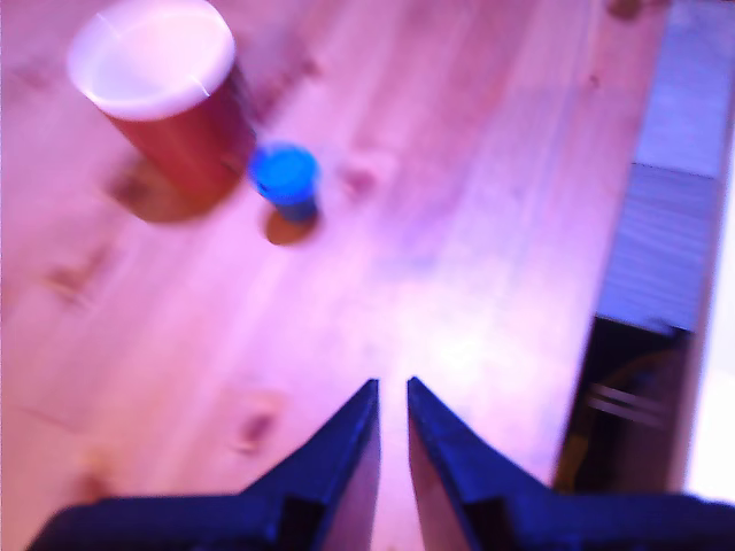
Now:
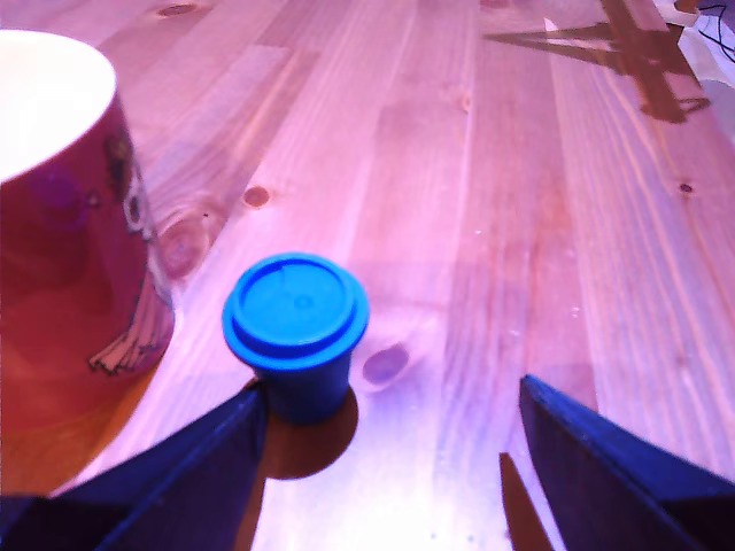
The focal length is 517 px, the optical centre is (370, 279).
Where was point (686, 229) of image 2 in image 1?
[574, 113]
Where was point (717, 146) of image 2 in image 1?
[644, 48]
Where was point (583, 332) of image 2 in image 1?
[470, 171]
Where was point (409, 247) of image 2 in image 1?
[390, 107]
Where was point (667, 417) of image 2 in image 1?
[491, 219]
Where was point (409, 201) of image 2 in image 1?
[400, 74]
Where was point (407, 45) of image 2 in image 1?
out of view
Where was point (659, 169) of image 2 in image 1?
[585, 65]
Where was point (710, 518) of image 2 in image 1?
on the gripper
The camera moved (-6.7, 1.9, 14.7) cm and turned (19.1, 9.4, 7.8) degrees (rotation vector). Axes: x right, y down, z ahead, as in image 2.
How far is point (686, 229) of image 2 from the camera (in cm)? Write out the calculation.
Match in image 1: (574, 113)
Lens distortion: small
Without the rotation = (574, 113) rotated by (-19.1, -9.4, -7.8) degrees = (462, 276)
Disparity in x = 462 - 686 = -224 px
Pixels from centre = 462 - 370 = 92 px
Depth = (focal length * move right - pixels from centre * move ahead) / disparity = (517 * (-6.7) - 92 * 14.7) / (-224) = (-3463.9 - 1352.4) / (-224) = -4816.3 / (-224) = 21.5 cm
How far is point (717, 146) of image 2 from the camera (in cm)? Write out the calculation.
Match in image 1: (644, 48)
Lens distortion: small
Without the rotation = (644, 48) rotated by (-19.1, -9.4, -7.8) degrees = (507, 218)
Disparity in x = 507 - 717 = -210 px
Pixels from centre = 507 - 370 = 137 px
Depth = (focal length * move right - pixels from centre * move ahead) / disparity = (517 * (-6.7) - 137 * 14.7) / (-210) = (-3463.9 - 2013.9) / (-210) = -5477.8 / (-210) = 26.1 cm
